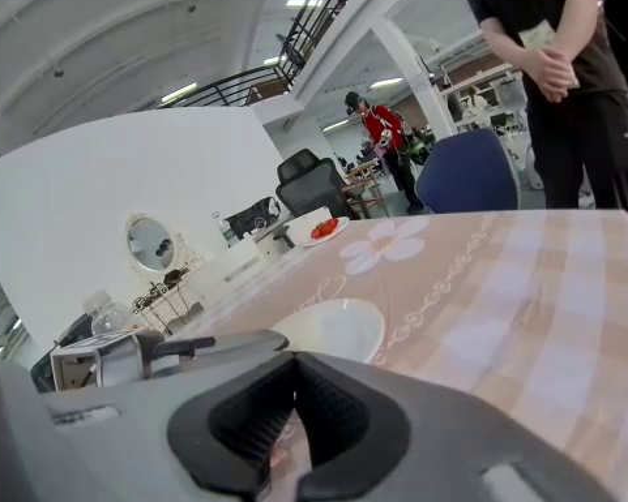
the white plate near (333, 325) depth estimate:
0.22 meters.
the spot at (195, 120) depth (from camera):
1.65 meters.
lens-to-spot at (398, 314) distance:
0.19 meters.
